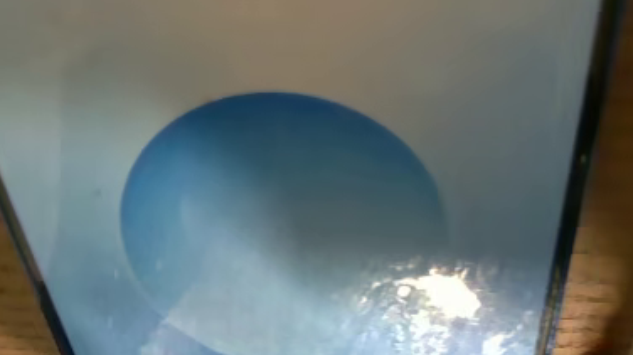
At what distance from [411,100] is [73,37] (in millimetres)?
43

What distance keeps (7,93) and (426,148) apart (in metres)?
0.056

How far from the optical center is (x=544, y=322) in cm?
8.6

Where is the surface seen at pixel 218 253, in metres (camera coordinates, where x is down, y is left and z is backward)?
(0.011, 0.015, -0.081)

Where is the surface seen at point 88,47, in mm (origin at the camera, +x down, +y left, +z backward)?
(-16, 29, -70)

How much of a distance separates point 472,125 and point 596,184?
2.0 centimetres

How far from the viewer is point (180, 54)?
70 mm

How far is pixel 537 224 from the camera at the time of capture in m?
0.078

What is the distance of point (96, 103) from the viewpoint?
2.91 inches

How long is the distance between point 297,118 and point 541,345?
5.6cm

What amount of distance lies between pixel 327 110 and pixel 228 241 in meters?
0.025

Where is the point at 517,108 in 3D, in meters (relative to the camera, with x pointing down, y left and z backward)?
(-0.009, -0.026, -0.071)

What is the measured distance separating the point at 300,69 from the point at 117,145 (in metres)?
0.028

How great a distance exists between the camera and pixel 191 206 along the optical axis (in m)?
0.078

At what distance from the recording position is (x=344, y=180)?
7.5cm

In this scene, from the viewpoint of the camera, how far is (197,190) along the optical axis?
77 millimetres

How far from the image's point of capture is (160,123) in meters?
0.075

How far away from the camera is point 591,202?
76 mm
